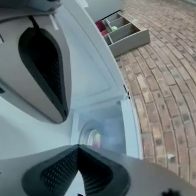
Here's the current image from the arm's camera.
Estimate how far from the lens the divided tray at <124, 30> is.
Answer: Around 80.8cm.
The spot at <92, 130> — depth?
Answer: Around 39.9cm.
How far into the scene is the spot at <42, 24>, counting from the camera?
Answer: Around 7.0cm.
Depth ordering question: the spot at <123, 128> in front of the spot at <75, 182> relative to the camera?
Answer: No.
